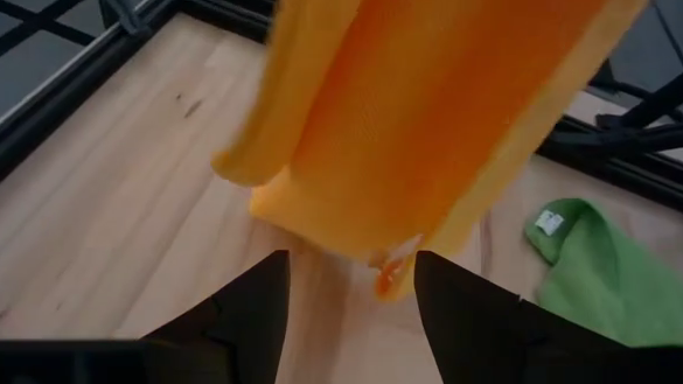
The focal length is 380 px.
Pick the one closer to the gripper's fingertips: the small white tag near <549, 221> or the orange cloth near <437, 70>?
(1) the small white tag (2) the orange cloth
2

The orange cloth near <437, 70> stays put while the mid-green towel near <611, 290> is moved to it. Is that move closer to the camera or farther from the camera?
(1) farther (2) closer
2

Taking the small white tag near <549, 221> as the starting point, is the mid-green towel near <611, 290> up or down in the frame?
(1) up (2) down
2

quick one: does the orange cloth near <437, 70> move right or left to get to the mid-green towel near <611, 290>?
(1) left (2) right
2

